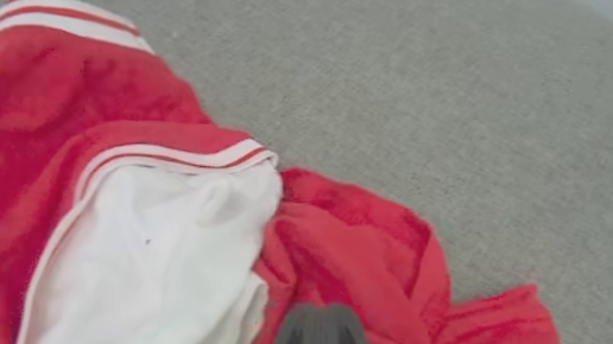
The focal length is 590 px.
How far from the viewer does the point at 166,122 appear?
233 mm

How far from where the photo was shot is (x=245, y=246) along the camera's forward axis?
0.545 feet

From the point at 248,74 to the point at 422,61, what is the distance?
87mm

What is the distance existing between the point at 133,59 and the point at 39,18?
0.112ft

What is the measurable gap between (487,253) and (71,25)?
17.9 centimetres

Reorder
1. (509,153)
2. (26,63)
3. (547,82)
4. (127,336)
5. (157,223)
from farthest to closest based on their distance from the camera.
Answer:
(547,82) → (509,153) → (26,63) → (157,223) → (127,336)

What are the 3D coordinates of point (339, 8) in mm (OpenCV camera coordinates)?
(17, -84, 322)

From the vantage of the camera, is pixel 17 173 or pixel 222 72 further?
pixel 222 72

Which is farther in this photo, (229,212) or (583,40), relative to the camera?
(583,40)

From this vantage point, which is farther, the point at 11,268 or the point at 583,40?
the point at 583,40

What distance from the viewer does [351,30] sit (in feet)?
1.023

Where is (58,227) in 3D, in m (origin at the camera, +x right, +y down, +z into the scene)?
(-0.075, 0.017, 0.177)

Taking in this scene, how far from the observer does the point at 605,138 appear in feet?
0.937

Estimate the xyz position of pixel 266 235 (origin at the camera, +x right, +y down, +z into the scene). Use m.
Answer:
(-0.012, 0.019, 0.171)

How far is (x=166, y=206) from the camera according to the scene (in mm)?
181

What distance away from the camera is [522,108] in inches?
11.42

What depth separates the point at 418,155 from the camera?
264mm

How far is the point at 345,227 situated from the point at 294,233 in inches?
0.76

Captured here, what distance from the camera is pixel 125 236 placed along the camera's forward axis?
17.4 cm

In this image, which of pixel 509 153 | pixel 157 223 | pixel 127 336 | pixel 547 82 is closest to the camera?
pixel 127 336

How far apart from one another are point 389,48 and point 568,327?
161 millimetres

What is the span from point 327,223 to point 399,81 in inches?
5.22

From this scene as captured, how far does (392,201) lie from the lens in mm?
249
